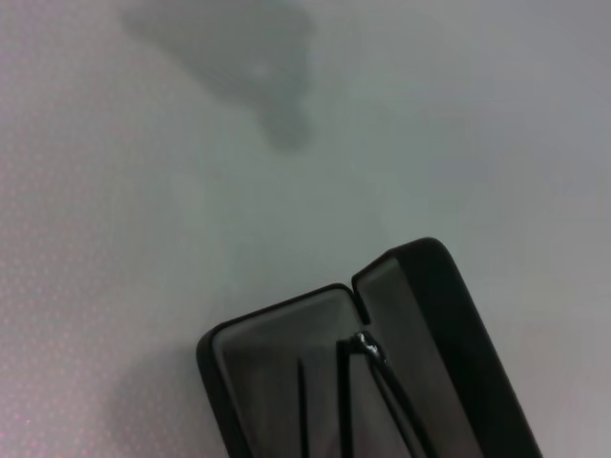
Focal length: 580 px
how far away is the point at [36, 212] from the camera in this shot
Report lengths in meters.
0.189
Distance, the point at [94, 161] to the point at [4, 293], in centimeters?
5.4
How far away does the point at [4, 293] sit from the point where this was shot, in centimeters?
17.7
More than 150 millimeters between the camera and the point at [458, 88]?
yes
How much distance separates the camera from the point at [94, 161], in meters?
0.204
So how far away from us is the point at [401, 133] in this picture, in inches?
11.5
